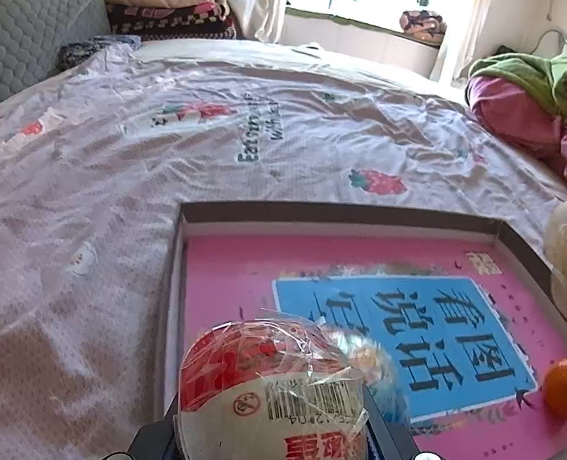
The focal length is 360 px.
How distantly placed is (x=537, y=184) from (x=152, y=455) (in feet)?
2.074

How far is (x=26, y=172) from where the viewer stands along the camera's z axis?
0.993ft

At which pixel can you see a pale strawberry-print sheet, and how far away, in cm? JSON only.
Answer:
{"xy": [22, 228], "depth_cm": 23.1}

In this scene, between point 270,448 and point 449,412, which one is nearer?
point 270,448

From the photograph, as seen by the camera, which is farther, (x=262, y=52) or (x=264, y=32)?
(x=264, y=32)

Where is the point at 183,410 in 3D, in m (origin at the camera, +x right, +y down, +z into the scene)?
(-0.025, 0.044, 0.077)

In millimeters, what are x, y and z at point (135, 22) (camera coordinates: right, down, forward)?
(-679, -1035, 1410)

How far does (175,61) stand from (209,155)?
546 millimetres

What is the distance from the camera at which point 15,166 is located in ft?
1.031

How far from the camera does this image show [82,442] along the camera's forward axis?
127mm

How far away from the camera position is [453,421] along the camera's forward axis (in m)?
0.157

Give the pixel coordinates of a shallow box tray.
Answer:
(179, 263)

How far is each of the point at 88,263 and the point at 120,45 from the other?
81.4 centimetres

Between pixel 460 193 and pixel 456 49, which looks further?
pixel 456 49

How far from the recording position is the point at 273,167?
378mm

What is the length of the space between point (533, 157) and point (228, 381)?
3.106 ft

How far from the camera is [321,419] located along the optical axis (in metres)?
0.072

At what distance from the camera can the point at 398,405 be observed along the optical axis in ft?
0.409

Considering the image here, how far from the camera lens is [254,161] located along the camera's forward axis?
0.385m
